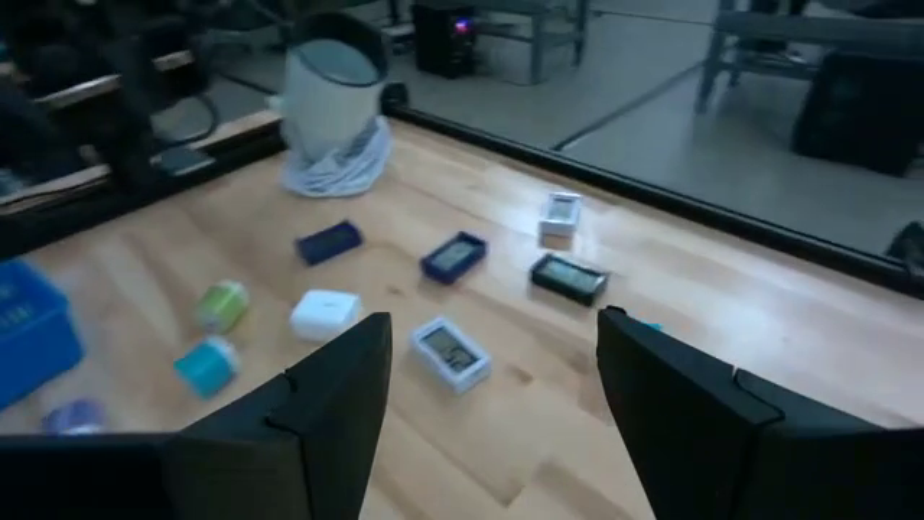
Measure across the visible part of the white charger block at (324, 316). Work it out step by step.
Physical size ≈ 5.2 cm
Endpoints: (290, 316), (357, 316)
Apparent size = 357 − 290 = 67 px
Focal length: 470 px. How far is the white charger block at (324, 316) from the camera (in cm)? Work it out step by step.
Distance = focal length × physical size / apparent size = 470 × 5.2 / 67 = 36.5 cm
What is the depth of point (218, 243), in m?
0.51
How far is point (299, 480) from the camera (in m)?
0.06
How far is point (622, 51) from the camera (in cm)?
390.7
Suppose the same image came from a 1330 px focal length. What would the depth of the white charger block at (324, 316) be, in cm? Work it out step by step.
Distance = focal length × physical size / apparent size = 1330 × 5.2 / 67 = 103.2 cm
